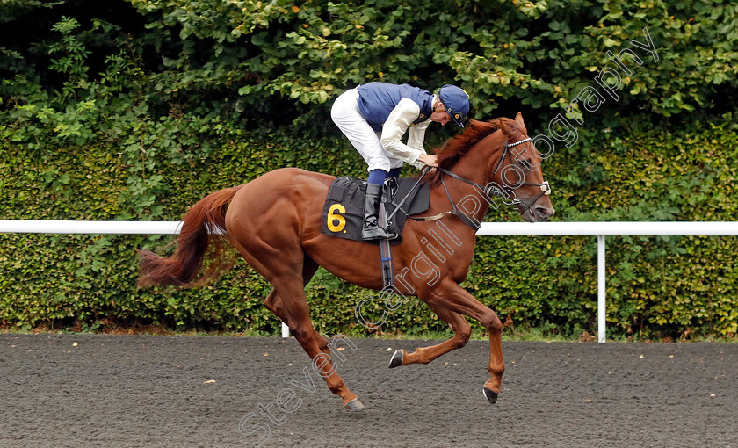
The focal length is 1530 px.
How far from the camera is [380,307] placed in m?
14.5

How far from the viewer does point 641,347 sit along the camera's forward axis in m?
13.4

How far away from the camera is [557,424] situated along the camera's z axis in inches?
361

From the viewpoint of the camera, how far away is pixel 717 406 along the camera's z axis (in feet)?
32.7

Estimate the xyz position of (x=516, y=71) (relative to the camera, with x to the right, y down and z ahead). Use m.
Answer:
(1.33, -1.38, 13.86)

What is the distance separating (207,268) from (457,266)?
2.47 meters

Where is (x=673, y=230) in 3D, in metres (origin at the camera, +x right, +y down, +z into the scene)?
(2.65, 0.06, 13.30)

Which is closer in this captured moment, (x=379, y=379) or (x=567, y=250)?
(x=379, y=379)

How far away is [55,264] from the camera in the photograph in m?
15.1

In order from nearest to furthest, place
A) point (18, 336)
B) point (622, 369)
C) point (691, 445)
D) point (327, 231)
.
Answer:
point (691, 445), point (327, 231), point (622, 369), point (18, 336)

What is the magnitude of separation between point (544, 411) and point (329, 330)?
518 centimetres

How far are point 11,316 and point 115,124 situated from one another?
218 centimetres

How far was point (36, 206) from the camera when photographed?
15102 mm

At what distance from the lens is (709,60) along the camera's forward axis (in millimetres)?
13727

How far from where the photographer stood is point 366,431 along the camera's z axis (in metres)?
8.93

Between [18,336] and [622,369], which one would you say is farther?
[18,336]

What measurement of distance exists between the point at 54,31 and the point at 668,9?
632 centimetres

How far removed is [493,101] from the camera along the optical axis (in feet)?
45.4

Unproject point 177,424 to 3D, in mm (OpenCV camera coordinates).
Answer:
(-1143, 1196, 9117)

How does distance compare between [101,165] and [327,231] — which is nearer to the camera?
[327,231]

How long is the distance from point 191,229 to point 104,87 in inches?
186

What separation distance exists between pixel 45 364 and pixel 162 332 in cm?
321

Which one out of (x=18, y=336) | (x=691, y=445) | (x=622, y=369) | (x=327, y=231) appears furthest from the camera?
(x=18, y=336)
